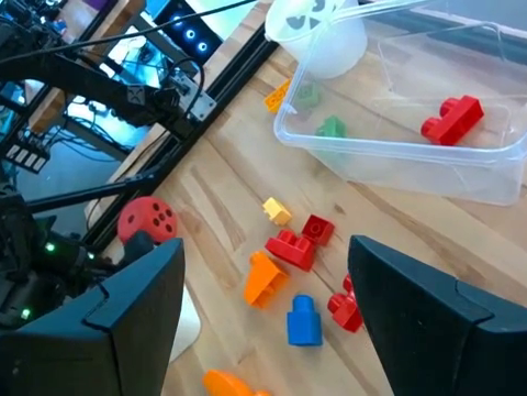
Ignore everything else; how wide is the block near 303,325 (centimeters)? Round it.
That'd be about 4 cm.

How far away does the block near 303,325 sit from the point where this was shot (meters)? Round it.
Around 0.43 m.

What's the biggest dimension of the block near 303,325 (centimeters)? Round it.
Roughly 6 cm.

